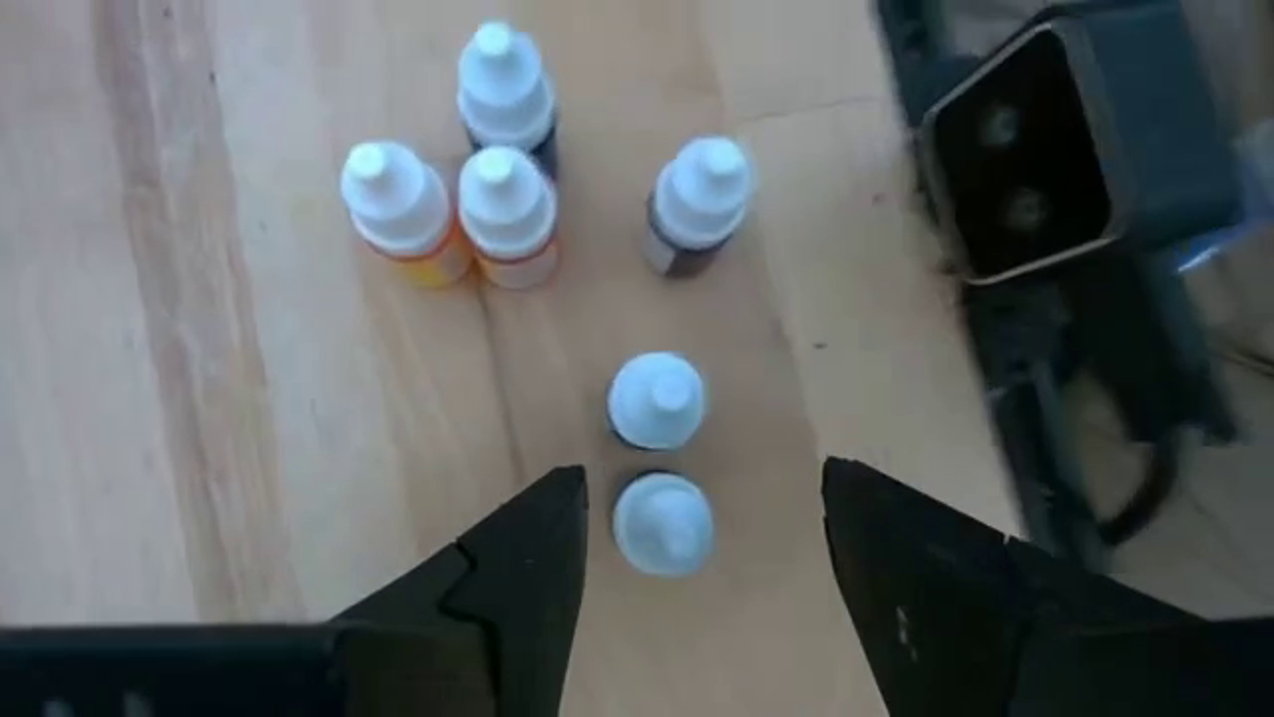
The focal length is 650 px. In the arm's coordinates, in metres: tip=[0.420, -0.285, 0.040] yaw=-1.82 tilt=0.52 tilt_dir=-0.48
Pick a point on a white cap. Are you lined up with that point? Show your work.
White cap: pixel (661, 520)
Where the gripper would land: (701, 478)
Error right in the picture ≈ -0.007 m
Error up in the picture ≈ -0.007 m
Picture right, in the arm's axes = (cos(yaw), sin(yaw)) = (cos(-1.82), sin(-1.82)) = (-0.247, -0.969)
Picture up, in the arm's axes = (-sin(yaw), cos(yaw)) = (0.969, -0.247)
Move = error right × picture right + error up × picture up = -0.007 × (-0.247, -0.969) + (-0.007) × (0.969, -0.247) = (-0.005, 0.009) m
New position = tip + move = (0.420, -0.285) + (-0.005, 0.009) = (0.415, -0.276) m
Length of the move = √((-0.005)² + 0.009²) = 0.010 m
Lined up (within 0.02 m)? 0.010 < 0.02, so yes
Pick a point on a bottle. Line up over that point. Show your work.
Bottle: pixel (697, 206)
Where the gripper would land: (701, 478)
Error right in the picture ≈ -0.001 m
Error up in the picture ≈ 0.047 m
Picture right, in the arm's axes = (cos(yaw), sin(yaw)) = (cos(-1.82), sin(-1.82)) = (-0.247, -0.969)
Picture up, in the arm's axes = (-sin(yaw), cos(yaw)) = (0.969, -0.247)
Move = error right × picture right + error up × picture up = -0.001 × (-0.247, -0.969) + 0.047 × (0.969, -0.247) = (0.046, -0.011) m
New position = tip + move = (0.420, -0.285) + (0.046, -0.011) = (0.466, -0.296) m
Length of the move = √(0.046² + (-0.011)²) = 0.047 m
Lined up before the move (within 0.02 m)? 0.047 ≥ 0.02, so no
